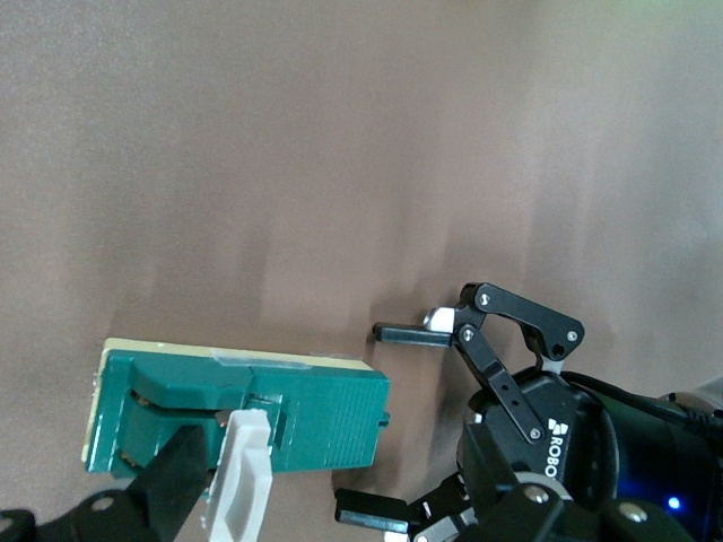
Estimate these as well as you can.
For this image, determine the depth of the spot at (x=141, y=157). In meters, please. 0.174 meters, roughly.
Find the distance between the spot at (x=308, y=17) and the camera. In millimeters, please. That's 200 millimeters.
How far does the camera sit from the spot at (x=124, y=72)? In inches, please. Looks like 6.6 inches.
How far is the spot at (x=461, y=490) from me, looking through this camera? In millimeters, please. I'd estimate 227 millimeters.
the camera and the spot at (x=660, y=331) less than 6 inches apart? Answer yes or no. no
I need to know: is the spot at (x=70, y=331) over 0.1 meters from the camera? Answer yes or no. yes
